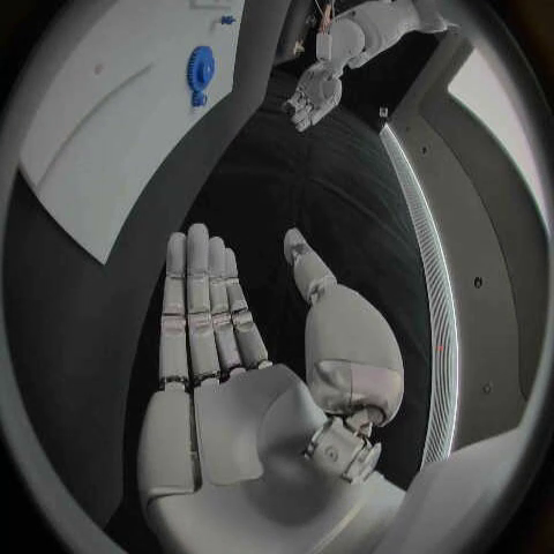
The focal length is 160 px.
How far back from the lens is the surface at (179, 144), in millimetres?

201mm

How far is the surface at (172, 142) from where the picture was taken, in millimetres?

179mm

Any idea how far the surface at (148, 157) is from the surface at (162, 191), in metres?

0.072m

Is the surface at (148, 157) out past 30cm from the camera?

no

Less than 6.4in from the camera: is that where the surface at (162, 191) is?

no

